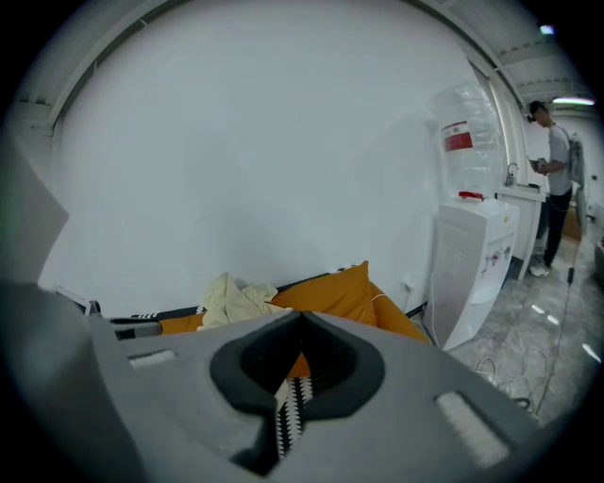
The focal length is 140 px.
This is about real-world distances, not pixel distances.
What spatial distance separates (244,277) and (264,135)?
549 mm

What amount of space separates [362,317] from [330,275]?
18.3 cm

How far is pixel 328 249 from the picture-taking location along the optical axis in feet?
1.856

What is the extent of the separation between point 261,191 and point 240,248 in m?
0.229

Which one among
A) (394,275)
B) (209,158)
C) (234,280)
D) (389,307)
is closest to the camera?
(209,158)

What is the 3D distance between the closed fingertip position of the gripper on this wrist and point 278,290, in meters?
0.501

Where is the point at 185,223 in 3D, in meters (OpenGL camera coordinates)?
(-0.464, 0.072, -0.464)

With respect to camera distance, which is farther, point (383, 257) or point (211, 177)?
point (383, 257)

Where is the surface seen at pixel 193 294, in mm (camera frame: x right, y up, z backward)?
(-526, -257, -561)

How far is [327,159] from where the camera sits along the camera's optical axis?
464mm

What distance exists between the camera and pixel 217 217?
1.562 feet

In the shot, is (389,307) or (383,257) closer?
(389,307)

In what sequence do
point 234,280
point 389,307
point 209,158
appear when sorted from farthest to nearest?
point 234,280, point 389,307, point 209,158

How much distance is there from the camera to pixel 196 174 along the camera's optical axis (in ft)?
1.374

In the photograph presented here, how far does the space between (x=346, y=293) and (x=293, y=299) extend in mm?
175

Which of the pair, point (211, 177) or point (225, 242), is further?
point (225, 242)

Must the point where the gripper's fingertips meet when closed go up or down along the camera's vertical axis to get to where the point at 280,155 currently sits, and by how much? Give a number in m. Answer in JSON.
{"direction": "up", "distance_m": 0.349}

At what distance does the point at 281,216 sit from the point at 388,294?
702 millimetres

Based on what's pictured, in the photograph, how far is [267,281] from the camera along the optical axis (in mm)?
575

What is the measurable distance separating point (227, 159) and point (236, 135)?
92mm

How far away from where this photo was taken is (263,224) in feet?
1.656

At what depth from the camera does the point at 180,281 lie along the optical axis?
53.4 cm

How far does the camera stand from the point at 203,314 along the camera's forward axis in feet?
1.525

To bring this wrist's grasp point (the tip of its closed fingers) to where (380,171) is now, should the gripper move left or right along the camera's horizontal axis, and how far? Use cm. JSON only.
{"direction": "right", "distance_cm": 31.8}

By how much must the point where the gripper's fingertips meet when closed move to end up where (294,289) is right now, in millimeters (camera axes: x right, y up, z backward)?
(-23, -118, -386)

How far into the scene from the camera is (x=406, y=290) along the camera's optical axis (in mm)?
710

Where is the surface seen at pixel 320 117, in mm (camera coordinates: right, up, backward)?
(61, 445, -412)
